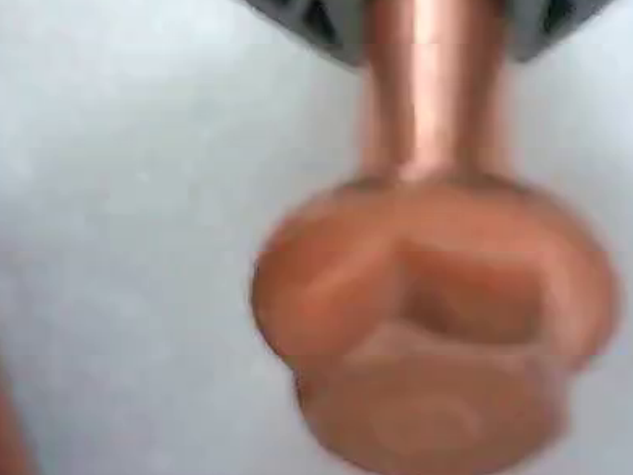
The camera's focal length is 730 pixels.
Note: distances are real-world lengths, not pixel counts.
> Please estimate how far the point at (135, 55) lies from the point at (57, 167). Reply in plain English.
Around 34 mm, point to point.
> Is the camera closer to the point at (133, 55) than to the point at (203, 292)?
yes
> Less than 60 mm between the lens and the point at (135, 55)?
no
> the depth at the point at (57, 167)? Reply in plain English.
That's 139 mm.
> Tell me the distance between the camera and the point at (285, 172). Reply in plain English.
That's 125 mm.
